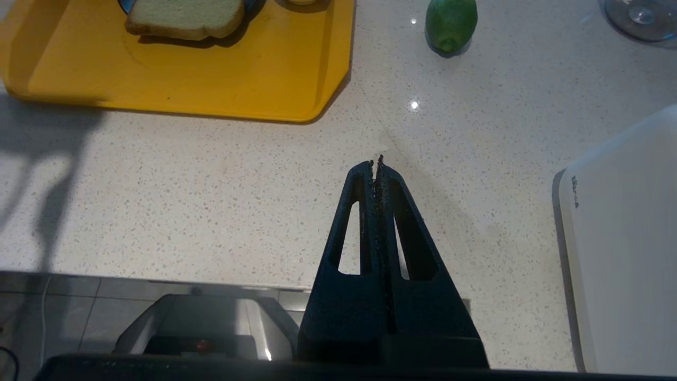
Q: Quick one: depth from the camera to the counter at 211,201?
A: 14.3 inches.
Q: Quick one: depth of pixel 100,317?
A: 40.1 inches.
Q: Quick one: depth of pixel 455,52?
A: 17.9 inches.
